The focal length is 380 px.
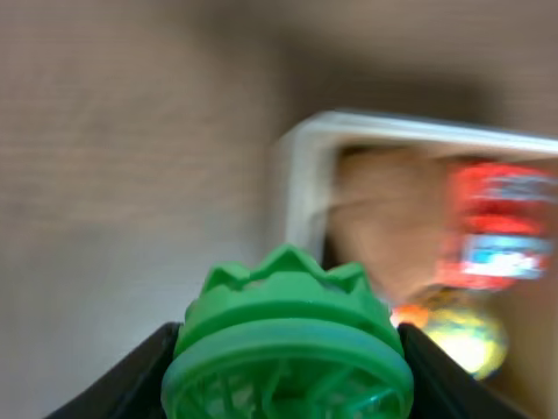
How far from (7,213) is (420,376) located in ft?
0.987

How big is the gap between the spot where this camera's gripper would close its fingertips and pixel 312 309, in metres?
0.023

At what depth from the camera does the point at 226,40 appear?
0.295 m

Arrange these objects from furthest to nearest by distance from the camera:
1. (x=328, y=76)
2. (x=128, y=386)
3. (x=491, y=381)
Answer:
(x=491, y=381)
(x=328, y=76)
(x=128, y=386)

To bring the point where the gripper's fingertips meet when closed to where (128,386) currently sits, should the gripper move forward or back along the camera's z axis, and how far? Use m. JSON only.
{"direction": "back", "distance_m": 0.029}

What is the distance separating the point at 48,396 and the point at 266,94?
283 millimetres

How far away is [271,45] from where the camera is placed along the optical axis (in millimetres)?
301

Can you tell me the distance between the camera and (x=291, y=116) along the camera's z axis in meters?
0.305

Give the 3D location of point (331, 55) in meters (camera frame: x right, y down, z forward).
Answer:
(0.043, -0.127, 0.309)

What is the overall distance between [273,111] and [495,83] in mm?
205

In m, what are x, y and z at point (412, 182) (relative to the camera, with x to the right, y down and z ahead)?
(0.087, -0.018, 0.247)

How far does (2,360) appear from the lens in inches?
10.80

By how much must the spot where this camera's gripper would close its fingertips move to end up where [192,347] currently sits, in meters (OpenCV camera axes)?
(-0.017, -0.006, -0.020)

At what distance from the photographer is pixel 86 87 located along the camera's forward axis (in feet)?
0.913

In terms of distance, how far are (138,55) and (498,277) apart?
0.306m

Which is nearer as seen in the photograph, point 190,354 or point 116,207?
point 190,354

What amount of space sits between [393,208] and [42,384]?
0.934 ft

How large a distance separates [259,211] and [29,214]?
0.169 metres

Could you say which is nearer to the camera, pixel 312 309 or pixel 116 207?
pixel 312 309

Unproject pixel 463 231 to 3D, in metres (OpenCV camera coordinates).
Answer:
(0.125, 0.015, 0.255)

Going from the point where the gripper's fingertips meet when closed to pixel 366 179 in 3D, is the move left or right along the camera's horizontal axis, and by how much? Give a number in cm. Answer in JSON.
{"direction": "right", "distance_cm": 5.6}

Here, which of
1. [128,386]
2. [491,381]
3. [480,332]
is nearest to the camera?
[128,386]

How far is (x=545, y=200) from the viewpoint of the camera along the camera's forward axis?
34.8cm

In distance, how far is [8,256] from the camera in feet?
0.896

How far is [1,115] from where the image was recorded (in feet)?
0.884

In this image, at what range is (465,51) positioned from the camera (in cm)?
33.0

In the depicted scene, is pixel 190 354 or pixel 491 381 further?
pixel 491 381
